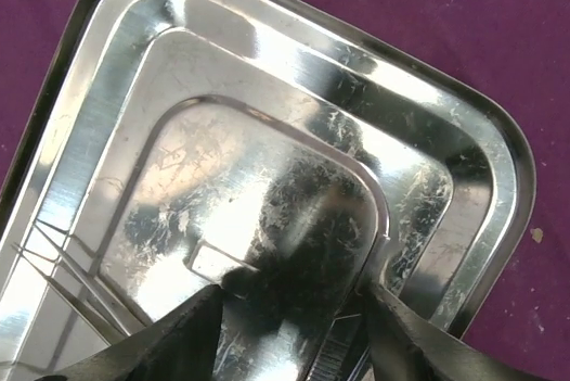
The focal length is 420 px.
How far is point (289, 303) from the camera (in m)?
0.146
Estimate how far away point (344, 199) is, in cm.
14.6
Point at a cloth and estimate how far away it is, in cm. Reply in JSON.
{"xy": [551, 35], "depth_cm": 13.5}
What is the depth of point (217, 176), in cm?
15.1
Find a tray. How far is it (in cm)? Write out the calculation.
Pixel: (222, 136)
Edges: (20, 149), (467, 324)
Span in pixels = sqrt((467 - 20)^2 + (324 - 149)^2) = 480 px
True span ≈ 17.7 cm
Depth = focal length * true span / span in pixels = 420 * 17.7 / 480 = 15.5 cm
